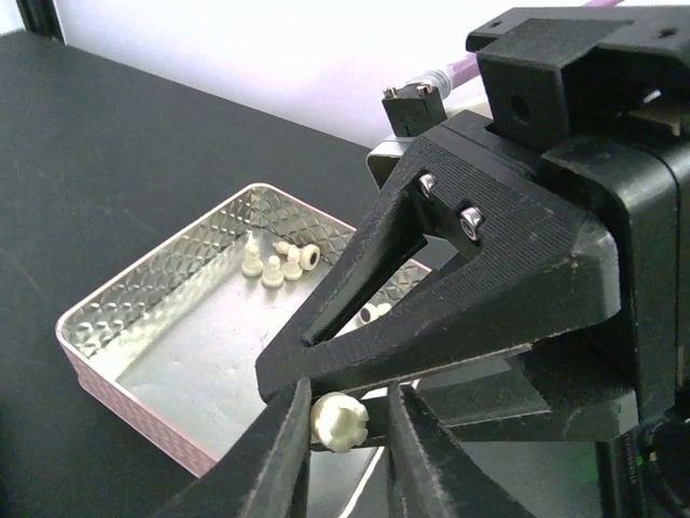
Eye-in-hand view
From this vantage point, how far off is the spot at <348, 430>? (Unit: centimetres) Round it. Approximately 9 cm.
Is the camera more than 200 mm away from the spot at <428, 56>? Yes.
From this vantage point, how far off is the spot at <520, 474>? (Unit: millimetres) Approximately 249 mm.
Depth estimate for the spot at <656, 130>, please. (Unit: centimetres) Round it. Approximately 7 cm.
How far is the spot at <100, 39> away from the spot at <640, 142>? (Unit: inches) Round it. Approximately 27 in.
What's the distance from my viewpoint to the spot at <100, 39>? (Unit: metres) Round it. Approximately 0.56 m.
